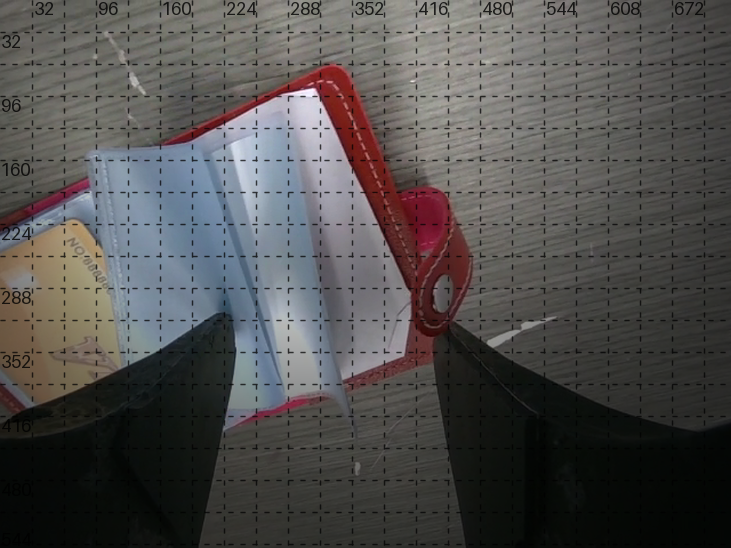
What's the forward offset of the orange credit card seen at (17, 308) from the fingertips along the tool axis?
Roughly 0.5 centimetres
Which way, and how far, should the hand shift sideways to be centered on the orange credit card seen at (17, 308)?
9.7 centimetres to the left
